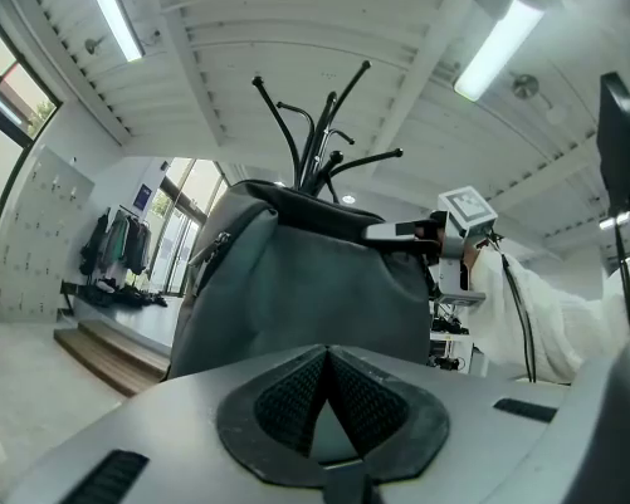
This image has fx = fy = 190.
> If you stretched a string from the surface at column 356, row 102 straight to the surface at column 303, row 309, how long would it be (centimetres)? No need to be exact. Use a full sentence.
The surface at column 303, row 309 lies at a distance from the surface at column 356, row 102 of about 197 cm.
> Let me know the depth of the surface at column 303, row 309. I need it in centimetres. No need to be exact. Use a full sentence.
Seen from the camera, the surface at column 303, row 309 lies at a depth of 18 cm.
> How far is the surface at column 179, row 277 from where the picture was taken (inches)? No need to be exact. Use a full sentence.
Along the camera's viewing axis, the surface at column 179, row 277 is 172 in out.
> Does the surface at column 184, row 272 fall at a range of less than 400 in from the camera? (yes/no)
Yes
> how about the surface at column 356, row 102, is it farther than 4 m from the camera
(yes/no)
No
